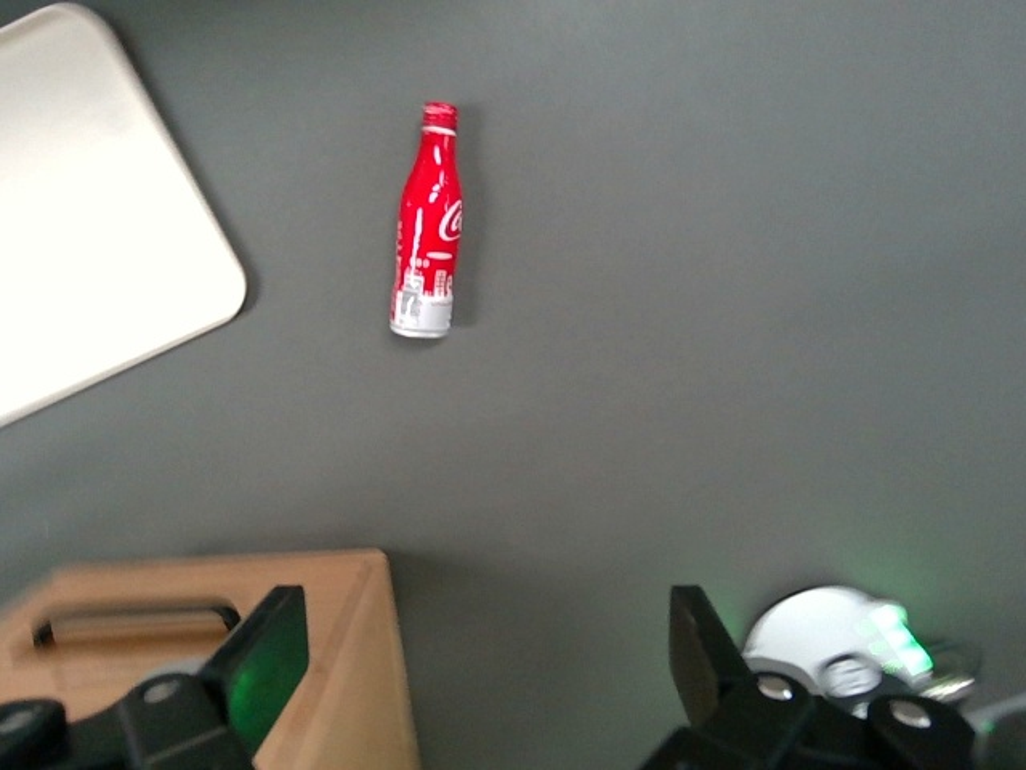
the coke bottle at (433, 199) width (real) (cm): 5
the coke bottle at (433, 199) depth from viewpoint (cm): 48
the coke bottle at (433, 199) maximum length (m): 0.18
